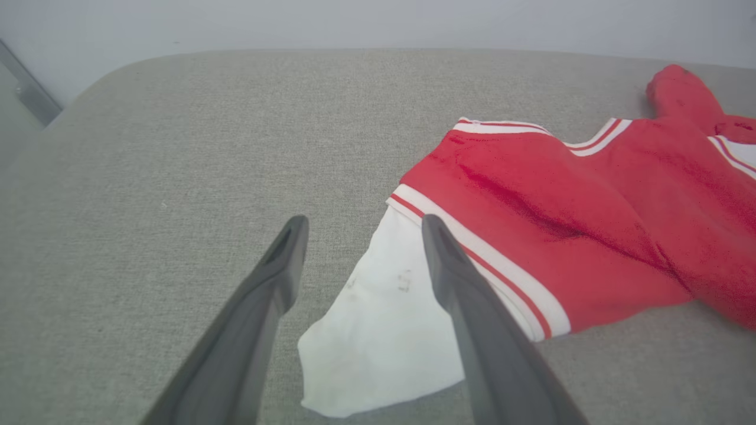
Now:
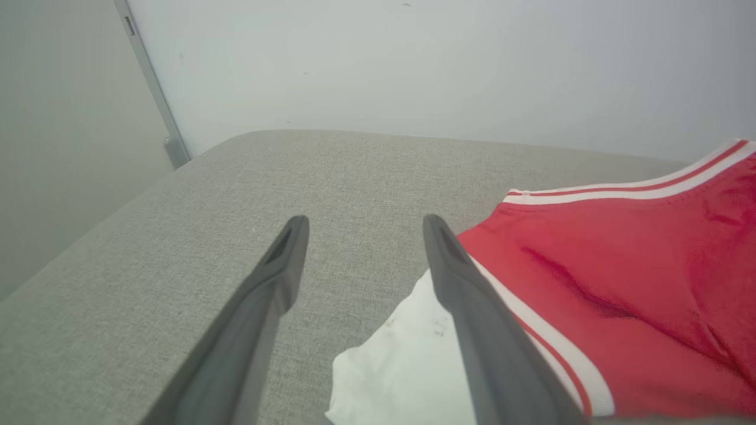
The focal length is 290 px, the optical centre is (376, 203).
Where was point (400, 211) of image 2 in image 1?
[340, 151]
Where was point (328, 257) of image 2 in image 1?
[267, 223]
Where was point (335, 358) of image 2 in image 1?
[300, 337]
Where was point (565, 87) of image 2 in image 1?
out of view
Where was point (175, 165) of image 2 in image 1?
[41, 120]
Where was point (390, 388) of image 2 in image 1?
[365, 353]
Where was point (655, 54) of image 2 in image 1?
out of view
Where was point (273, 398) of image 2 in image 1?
hidden
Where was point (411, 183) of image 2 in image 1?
[346, 113]
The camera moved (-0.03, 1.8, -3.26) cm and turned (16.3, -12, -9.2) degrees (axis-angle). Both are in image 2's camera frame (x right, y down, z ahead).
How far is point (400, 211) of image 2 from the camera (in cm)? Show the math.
Same point in image 1: (340, 151)
Lens distortion: small
Without the rotation = (340, 151) rotated by (-16.3, 12, 9.2) degrees = (403, 234)
Parallax in y = 234 - 211 = 23 px
Pixels from centre = 234 - 203 = 31 px
Depth = (focal length * move down - pixels from centre * move ahead) / parallax = (290 * 1.8 - 31 * (-3.26)) / 23 = (522 - (-101.06)) / 23 = 623.06 / 23 = 27.1 cm
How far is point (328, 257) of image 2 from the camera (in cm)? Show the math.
Same point in image 1: (267, 223)
Lens distortion: small
Without the rotation = (267, 223) rotated by (-16.3, 12, 9.2) degrees = (320, 293)
Parallax in y = 293 - 257 = 36 px
Pixels from centre = 293 - 203 = 90 px
Depth = (focal length * move down - pixels from centre * move ahead) / parallax = (290 * 1.8 - 90 * (-3.26)) / 36 = (522 - (-293.4)) / 36 = 815.4 / 36 = 22.6 cm
